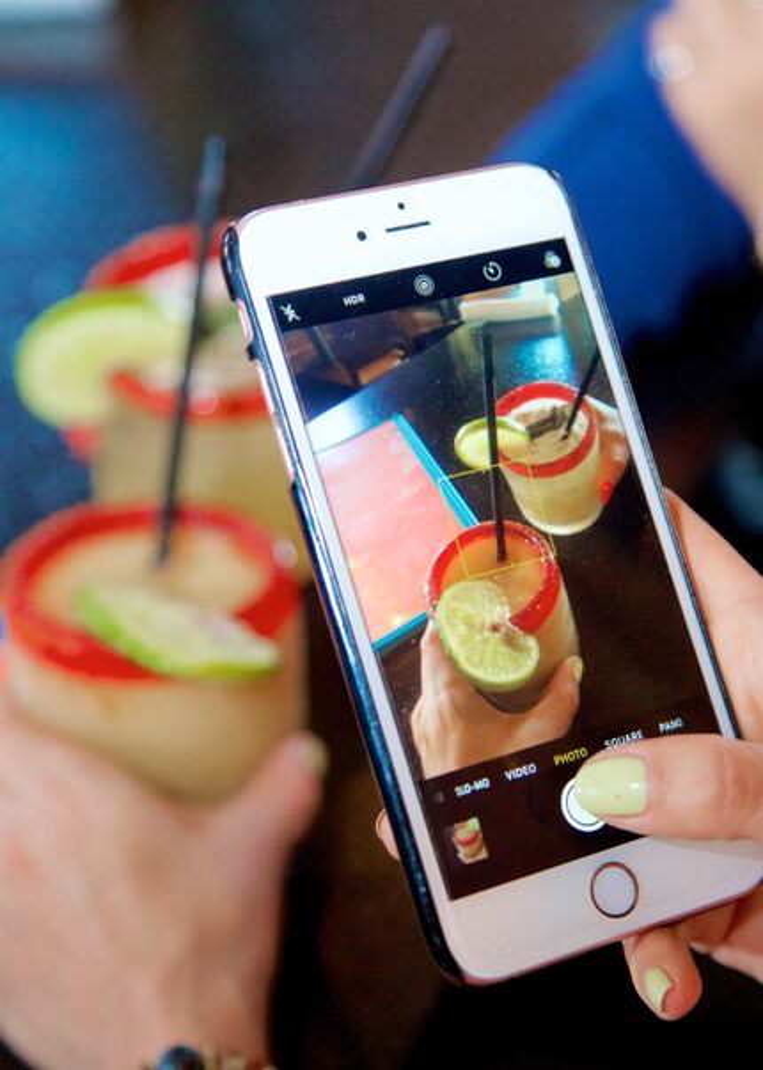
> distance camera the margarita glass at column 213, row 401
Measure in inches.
Its depth is about 19.1in.
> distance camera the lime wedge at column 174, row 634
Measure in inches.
Its depth is about 17.8in.
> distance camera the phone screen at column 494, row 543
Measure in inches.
Its depth is about 13.8in.
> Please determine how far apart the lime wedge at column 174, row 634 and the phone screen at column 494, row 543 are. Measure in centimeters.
My estimate is 12.9cm.
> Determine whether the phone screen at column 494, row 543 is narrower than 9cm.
yes
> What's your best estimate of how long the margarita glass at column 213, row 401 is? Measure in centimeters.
My estimate is 10.7cm.
